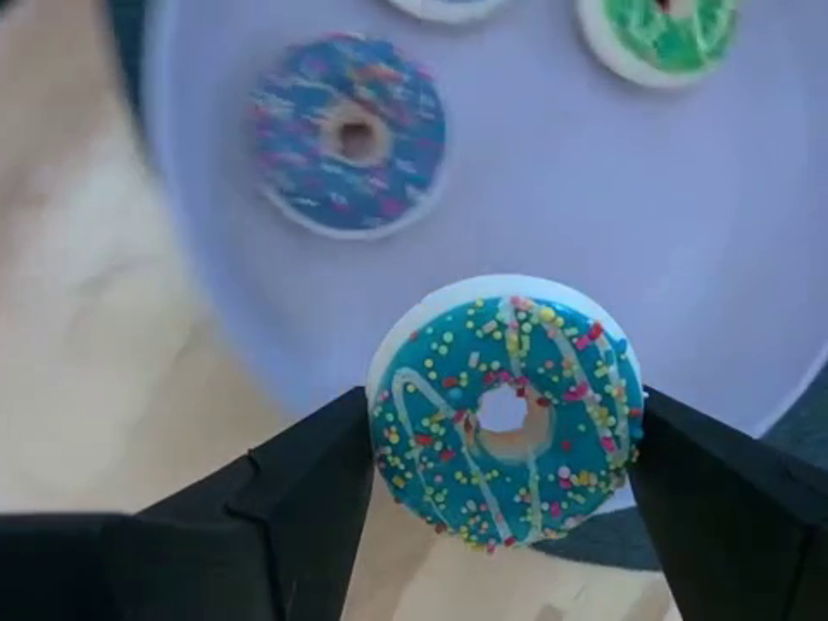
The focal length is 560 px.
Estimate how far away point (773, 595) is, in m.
0.063
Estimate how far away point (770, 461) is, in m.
0.072
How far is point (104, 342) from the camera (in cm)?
14.4
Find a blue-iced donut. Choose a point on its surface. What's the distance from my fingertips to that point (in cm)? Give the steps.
Where the fingertips would meet: pixel (504, 414), depth ≈ 11.0 cm
Blue-iced donut: pixel (347, 104), depth ≈ 13.3 cm
Forward = object depth - fingertip depth = 13.3 - 11.0 = 2.3 cm
Right of the fingertips ≈ -3.5 cm
Down from the fingertips ≈ -7.0 cm
Total distance = sqrt(forward^2 + right^2 + down^2) = sqrt(2.3^2 + (-3.5)^2 + (-7.0)^2) = 8.2 cm
